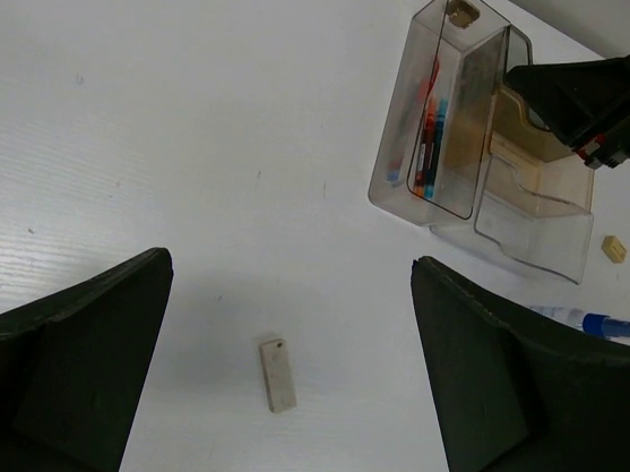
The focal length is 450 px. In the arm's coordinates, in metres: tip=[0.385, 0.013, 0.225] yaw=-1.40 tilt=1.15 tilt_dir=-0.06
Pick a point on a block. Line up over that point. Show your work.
Block: pixel (277, 375)
Spot straight below the gripper: (170, 286)
Gap right in the picture ≈ 0.087 m
Gap up in the picture ≈ -0.067 m
Picture right, in the arm's axes = (cos(yaw), sin(yaw)) = (cos(-1.40), sin(-1.40)) = (0.170, -0.985)
Picture up, in the arm's axes = (-sin(yaw), cos(yaw)) = (0.985, 0.170)
Move = gap right * picture right + gap up * picture up = 0.087 * (0.170, -0.985) + (-0.067) * (0.985, 0.170) = (-0.051, -0.097) m
Target = tip + move = (0.385, 0.013) + (-0.051, -0.097) = (0.334, -0.084) m
Length of the move = sqrt((-0.051)^2 + (-0.097)^2) = 0.110 m
Lined up to begin with (within 0.02 m)? 0.110 >= 0.02, so no
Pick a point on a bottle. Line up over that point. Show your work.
Bottle: pixel (589, 323)
Spot straight below the gripper: (170, 286)
Gap right in the picture ≈ 0.358 m
Gap up in the picture ≈ -0.025 m
Picture right, in the arm's axes = (cos(yaw), sin(yaw)) = (cos(-1.40), sin(-1.40)) = (0.170, -0.985)
Picture up, in the arm's axes = (-sin(yaw), cos(yaw)) = (0.985, 0.170)
Move = gap right * picture right + gap up * picture up = 0.358 * (0.170, -0.985) + (-0.025) * (0.985, 0.170) = (0.036, -0.357) m
Target = tip + move = (0.385, 0.013) + (0.036, -0.357) = (0.421, -0.344) m
Length of the move = sqrt(0.036^2 + (-0.357)^2) = 0.359 m
Lined up to begin with (within 0.02 m)? 0.359 >= 0.02, so no
